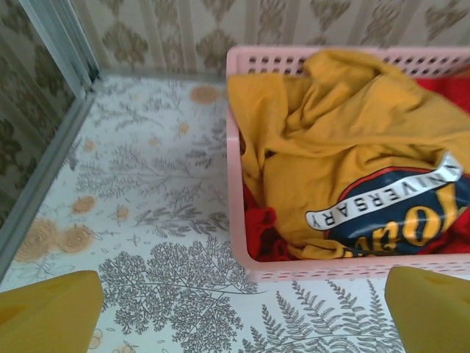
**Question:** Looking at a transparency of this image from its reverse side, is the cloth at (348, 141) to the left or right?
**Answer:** left

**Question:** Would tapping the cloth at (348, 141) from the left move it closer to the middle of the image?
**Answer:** no

